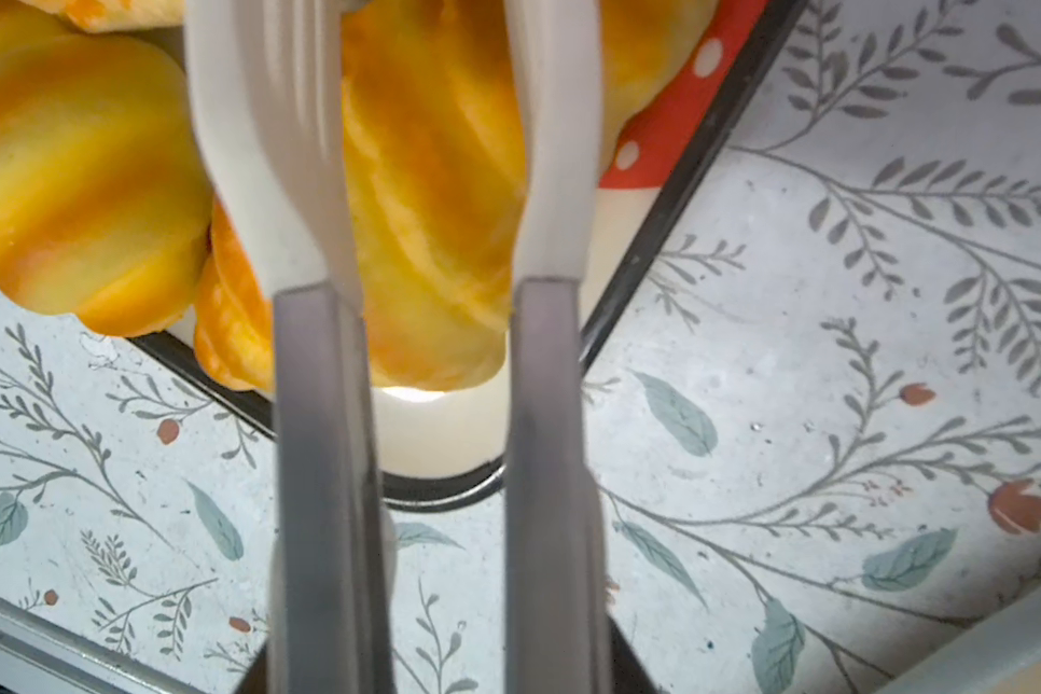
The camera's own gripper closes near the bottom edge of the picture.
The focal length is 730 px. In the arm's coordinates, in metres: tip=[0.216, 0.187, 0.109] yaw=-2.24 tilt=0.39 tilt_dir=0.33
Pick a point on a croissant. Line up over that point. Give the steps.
Croissant: pixel (431, 191)
Spot straight below the gripper: (580, 356)
Error right in the picture ≈ -0.021 m
Error up in the picture ≈ 0.047 m
Picture right, in the arm's axes = (cos(yaw), sin(yaw)) = (cos(-2.24), sin(-2.24)) = (-0.620, -0.784)
Picture up, in the arm's axes = (-sin(yaw), cos(yaw)) = (0.784, -0.620)
Move = error right * picture right + error up * picture up = -0.021 * (-0.620, -0.784) + 0.047 * (0.784, -0.620) = (0.050, -0.013) m
Goal = tip + move = (0.216, 0.187) + (0.050, -0.013) = (0.266, 0.174) m
Length of the move = sqrt(0.050^2 + (-0.013)^2) = 0.052 m
Lined up before moving (within 0.02 m)? 0.052 >= 0.02, so no
